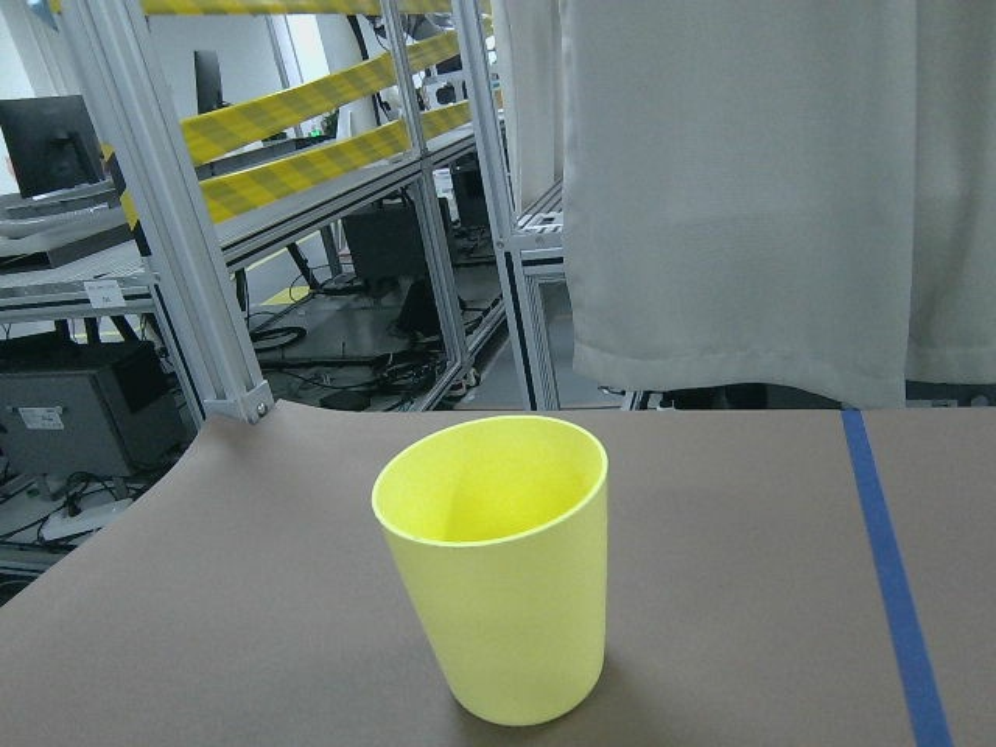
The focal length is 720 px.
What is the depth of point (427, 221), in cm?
224.8
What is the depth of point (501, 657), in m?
0.23
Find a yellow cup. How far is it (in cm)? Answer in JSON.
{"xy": [489, 506], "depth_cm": 28.6}
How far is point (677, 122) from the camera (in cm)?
88.5
